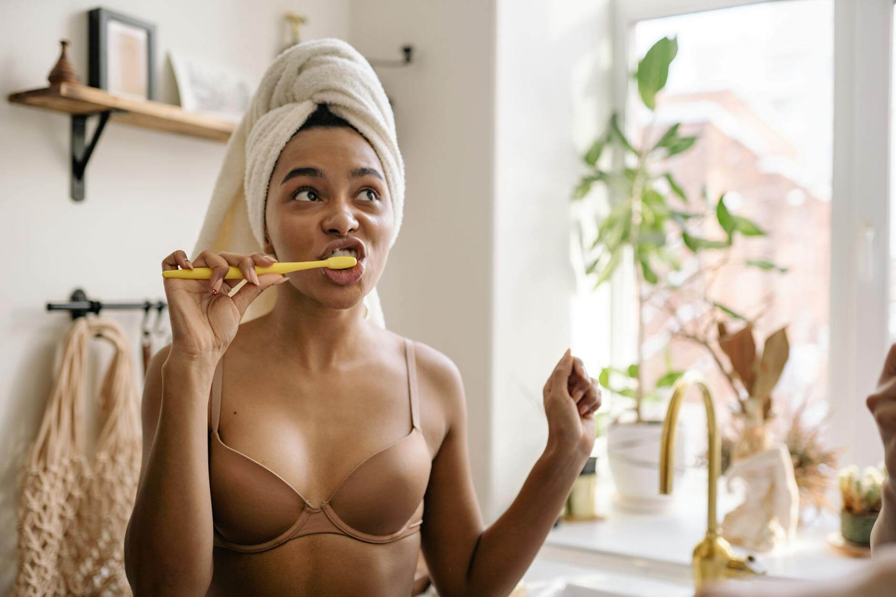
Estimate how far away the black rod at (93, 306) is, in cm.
119.9
